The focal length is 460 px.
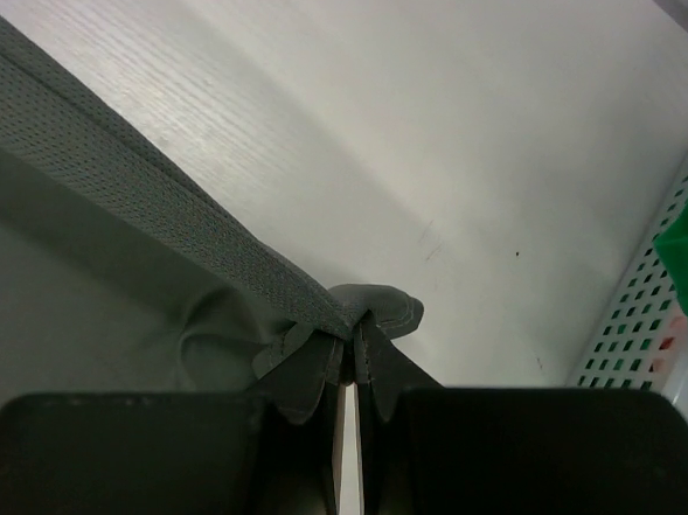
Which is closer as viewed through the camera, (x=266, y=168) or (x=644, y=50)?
(x=266, y=168)

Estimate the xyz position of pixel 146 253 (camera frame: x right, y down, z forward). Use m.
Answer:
(-0.093, -0.002, 0.217)

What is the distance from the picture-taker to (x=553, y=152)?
27.1 centimetres

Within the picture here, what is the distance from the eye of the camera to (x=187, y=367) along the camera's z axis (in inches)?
8.52

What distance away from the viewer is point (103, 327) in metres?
0.21

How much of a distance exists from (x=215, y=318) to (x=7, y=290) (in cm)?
9.1

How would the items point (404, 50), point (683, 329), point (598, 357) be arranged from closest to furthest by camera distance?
point (683, 329) → point (598, 357) → point (404, 50)

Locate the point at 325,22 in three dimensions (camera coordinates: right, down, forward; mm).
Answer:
(-10, -128, 248)

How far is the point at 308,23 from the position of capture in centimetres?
24.6

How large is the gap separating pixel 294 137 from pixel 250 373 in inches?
4.76

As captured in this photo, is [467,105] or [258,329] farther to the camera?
[467,105]

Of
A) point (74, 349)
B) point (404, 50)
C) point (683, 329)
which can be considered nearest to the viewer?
point (683, 329)

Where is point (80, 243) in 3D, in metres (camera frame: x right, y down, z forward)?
(-0.122, -0.007, 0.212)

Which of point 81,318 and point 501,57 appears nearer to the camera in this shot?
point 81,318

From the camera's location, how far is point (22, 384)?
0.20m

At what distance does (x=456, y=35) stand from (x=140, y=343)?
0.24m

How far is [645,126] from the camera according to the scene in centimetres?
28.6

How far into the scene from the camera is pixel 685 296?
152 mm

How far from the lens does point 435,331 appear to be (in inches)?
9.74

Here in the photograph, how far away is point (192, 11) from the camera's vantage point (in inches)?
9.19

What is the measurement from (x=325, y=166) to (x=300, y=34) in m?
0.07

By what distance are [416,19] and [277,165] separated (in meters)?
0.12

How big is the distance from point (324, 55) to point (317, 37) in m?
0.01
